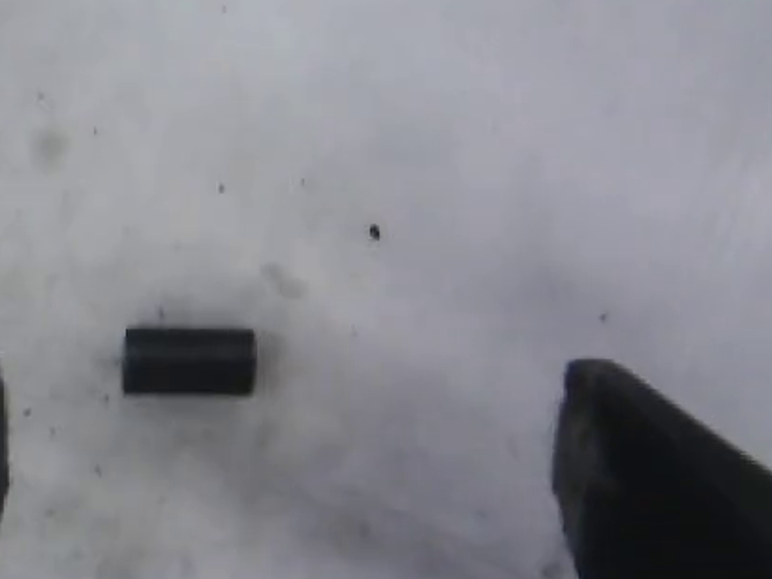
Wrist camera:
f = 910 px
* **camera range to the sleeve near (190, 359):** 9.1 in
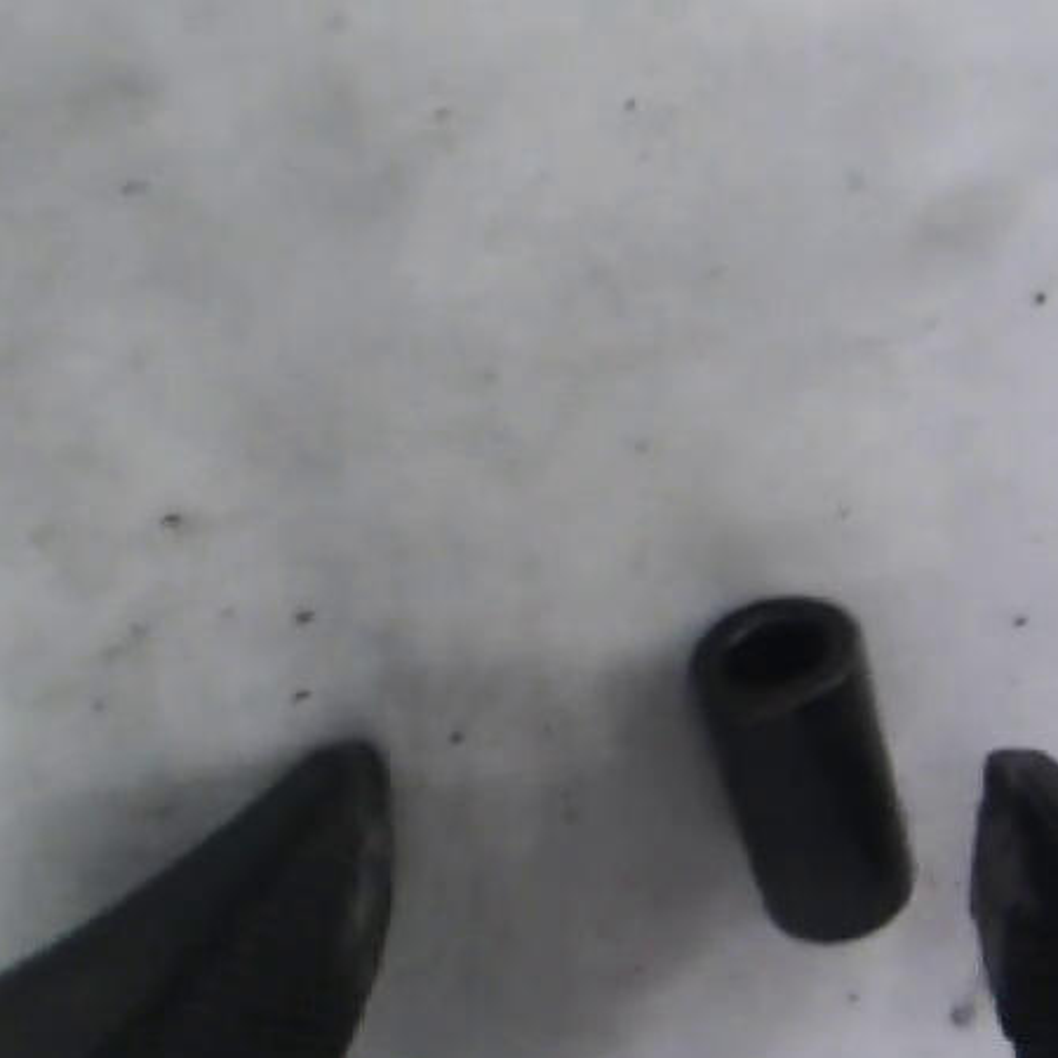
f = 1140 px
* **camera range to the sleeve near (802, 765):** 4.7 in
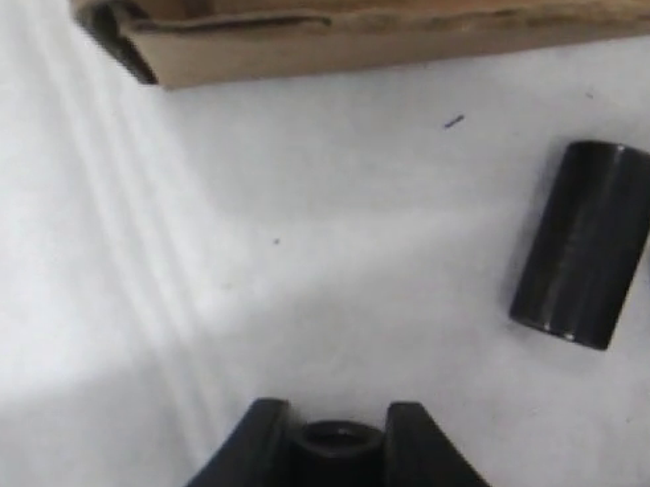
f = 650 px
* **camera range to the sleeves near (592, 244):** 4.3 in
